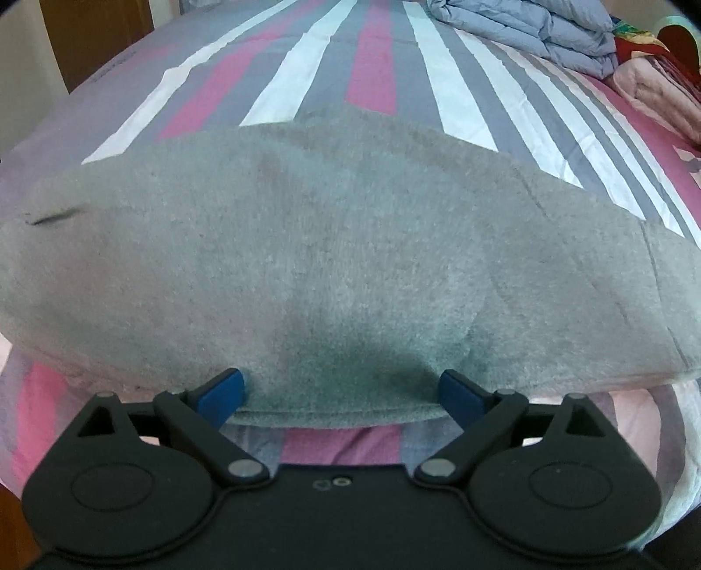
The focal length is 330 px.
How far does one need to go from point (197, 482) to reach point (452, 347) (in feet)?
0.456

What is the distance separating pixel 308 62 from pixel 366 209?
332 millimetres

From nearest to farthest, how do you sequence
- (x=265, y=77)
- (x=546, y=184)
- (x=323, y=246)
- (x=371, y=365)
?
(x=371, y=365) → (x=323, y=246) → (x=546, y=184) → (x=265, y=77)

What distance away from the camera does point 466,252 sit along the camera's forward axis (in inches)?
7.35

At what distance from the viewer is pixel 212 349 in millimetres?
159

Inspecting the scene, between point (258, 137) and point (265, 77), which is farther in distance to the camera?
point (265, 77)

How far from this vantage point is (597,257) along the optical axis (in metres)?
0.197

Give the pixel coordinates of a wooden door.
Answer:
(96,34)

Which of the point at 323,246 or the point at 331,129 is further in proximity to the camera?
the point at 331,129

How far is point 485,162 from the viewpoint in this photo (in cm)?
23.8

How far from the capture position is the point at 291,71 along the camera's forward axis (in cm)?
35.9

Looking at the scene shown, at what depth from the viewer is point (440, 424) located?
14.9 cm

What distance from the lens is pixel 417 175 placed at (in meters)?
0.225

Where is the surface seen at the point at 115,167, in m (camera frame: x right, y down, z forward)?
(-0.226, -0.129, 0.248)

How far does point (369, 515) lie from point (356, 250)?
153 millimetres

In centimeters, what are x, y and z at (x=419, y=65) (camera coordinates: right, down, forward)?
(11.4, -34.0, 38.0)

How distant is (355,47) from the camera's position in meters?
0.413

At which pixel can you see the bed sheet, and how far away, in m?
[373,65], 0.368 m

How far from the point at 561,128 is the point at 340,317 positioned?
414 mm
